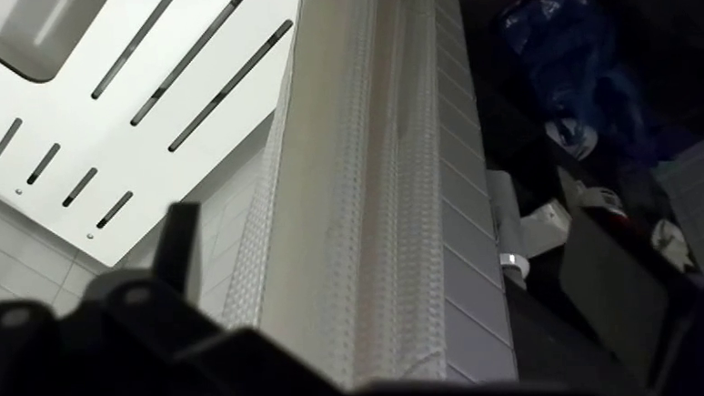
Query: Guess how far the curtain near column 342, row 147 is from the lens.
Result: 0.62m
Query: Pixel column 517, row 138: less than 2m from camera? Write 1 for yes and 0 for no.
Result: 1
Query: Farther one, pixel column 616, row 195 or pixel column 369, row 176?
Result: pixel column 616, row 195
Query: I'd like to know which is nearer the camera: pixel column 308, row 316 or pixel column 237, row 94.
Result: pixel column 308, row 316
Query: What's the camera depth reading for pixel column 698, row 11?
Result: 1.51m
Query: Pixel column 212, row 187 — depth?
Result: 1.43m
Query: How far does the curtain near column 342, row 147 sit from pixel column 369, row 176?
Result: 0.07m
